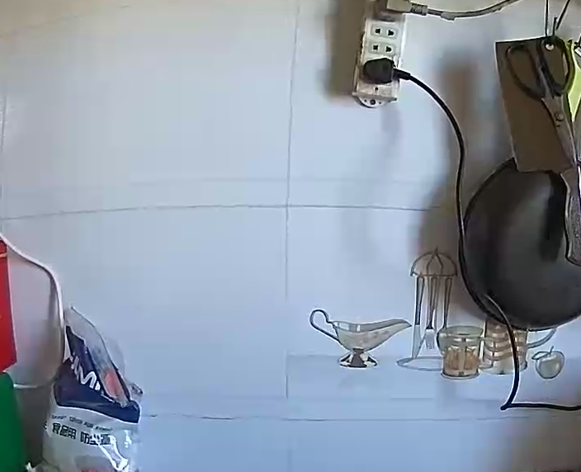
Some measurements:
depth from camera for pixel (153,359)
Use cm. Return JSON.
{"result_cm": 69.0}
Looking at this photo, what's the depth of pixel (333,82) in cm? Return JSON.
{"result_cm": 65.5}
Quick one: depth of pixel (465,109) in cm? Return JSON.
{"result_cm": 64.4}
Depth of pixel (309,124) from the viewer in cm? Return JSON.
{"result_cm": 66.0}
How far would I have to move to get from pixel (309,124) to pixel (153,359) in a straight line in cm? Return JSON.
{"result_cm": 38.5}
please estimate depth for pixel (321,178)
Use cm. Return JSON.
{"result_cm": 66.3}
